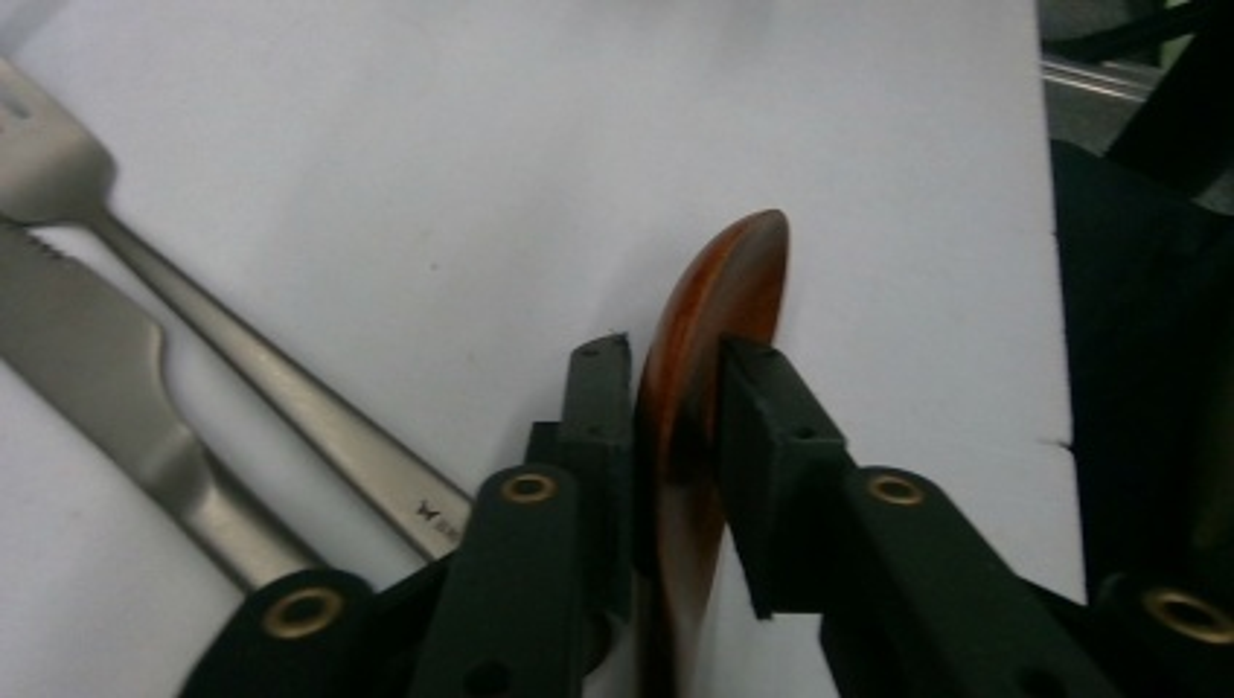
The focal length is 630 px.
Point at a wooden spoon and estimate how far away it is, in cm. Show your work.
Pixel: (731, 286)
Edge pixels: (643, 621), (739, 222)
Apparent size = sqrt((739 - 643)**2 + (621 - 222)**2) = 410 px
Real size ~ 5.9 cm
Distance = focal length * real size / apparent size = 630 * 5.9 / 410 = 9.1 cm
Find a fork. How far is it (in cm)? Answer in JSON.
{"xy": [56, 167], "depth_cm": 12.9}
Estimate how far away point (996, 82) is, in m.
0.164
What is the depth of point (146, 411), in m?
0.108
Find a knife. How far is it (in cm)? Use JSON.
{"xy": [80, 335], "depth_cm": 11.3}
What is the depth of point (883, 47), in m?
0.166
